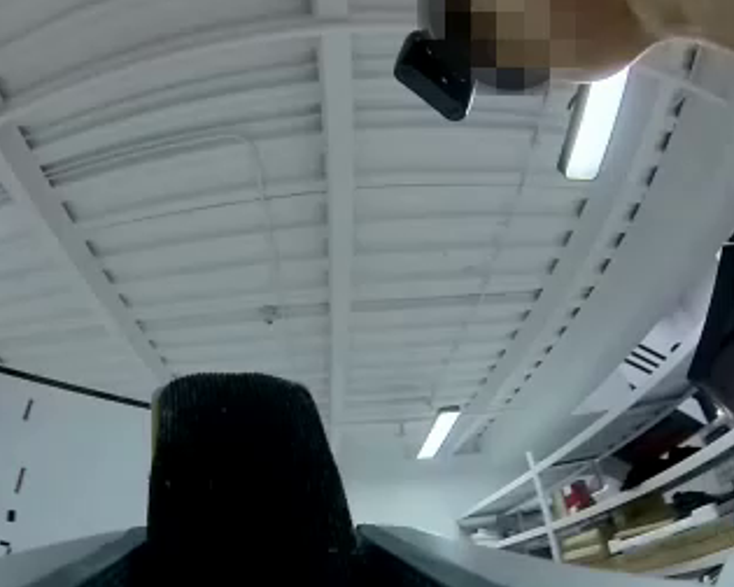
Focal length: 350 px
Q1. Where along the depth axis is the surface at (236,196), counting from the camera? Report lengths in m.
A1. It's 1.797 m away.

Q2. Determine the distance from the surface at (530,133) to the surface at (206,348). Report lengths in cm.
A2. Around 265.4 cm, point to point.

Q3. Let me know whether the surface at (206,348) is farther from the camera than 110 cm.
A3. Yes.

